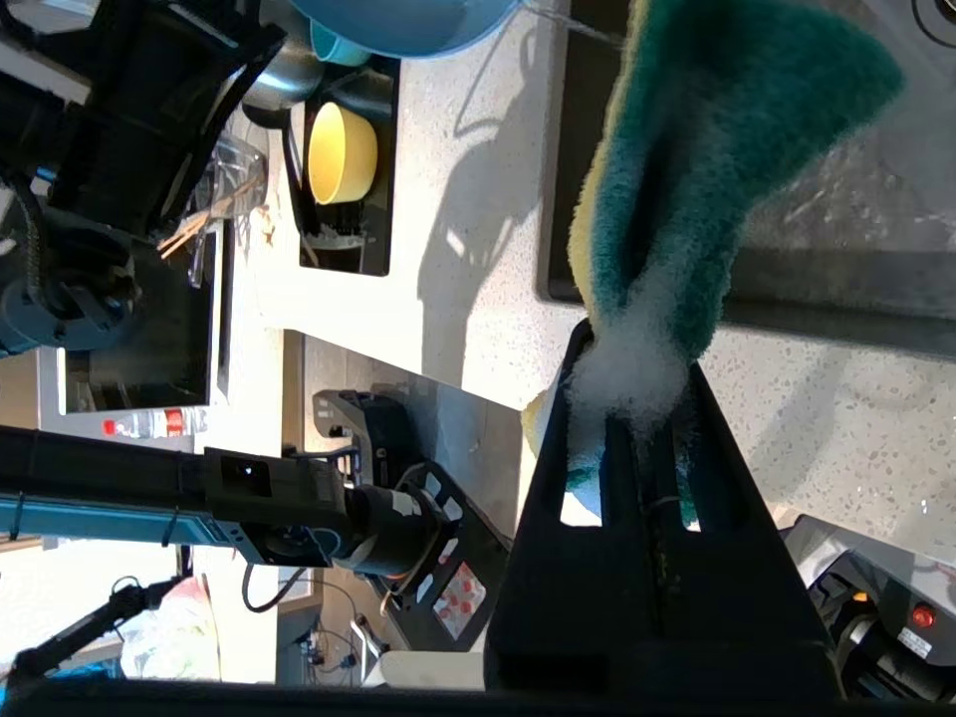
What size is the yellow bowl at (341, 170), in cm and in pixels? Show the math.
Physical span ≈ 10.8 cm
Edge pixels: (338, 202), (347, 111)
Span in pixels = √((347 - 338)² + (202 - 111)²) = 91 px
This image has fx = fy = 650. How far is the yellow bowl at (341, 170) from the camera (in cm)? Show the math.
Depth = focal length × physical span / span in pixels = 650 × 10.8 / 91 = 77.1 cm
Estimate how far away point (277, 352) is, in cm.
119.3
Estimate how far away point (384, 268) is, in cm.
79.6
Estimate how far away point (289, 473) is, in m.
0.585
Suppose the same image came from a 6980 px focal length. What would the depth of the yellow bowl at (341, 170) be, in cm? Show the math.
Depth = focal length × physical span / span in pixels = 6980 × 10.8 / 91 = 828.4 cm
